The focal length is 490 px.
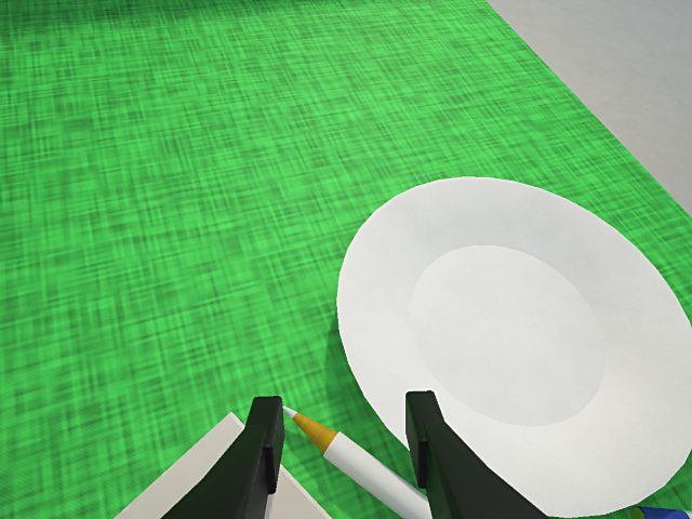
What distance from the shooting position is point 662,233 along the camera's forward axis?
0.324 meters

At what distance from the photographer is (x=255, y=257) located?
0.274 metres

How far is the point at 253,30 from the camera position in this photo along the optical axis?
0.397 m

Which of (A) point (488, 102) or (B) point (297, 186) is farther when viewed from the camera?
(A) point (488, 102)

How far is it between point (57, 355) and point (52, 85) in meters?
0.201

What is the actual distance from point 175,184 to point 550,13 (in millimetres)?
2271

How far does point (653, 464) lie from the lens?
21.8 centimetres

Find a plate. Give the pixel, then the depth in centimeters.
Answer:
[522,340], 26.1 centimeters

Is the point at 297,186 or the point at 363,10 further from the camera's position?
the point at 363,10

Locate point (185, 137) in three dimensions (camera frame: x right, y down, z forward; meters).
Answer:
(-0.104, -0.079, 0.320)

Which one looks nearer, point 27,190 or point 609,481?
point 609,481

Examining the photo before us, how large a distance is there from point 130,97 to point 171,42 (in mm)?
69

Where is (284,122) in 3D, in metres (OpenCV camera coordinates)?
(-0.042, -0.094, 0.340)

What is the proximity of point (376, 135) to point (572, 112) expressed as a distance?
6.47 inches

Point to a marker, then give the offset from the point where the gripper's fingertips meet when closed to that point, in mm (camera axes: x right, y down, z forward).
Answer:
(364, 469), offset (8, 40, 53)

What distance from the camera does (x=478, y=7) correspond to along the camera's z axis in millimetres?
462

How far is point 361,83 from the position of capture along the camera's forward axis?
0.375m

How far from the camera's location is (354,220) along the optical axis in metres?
0.298

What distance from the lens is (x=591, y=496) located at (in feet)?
0.677
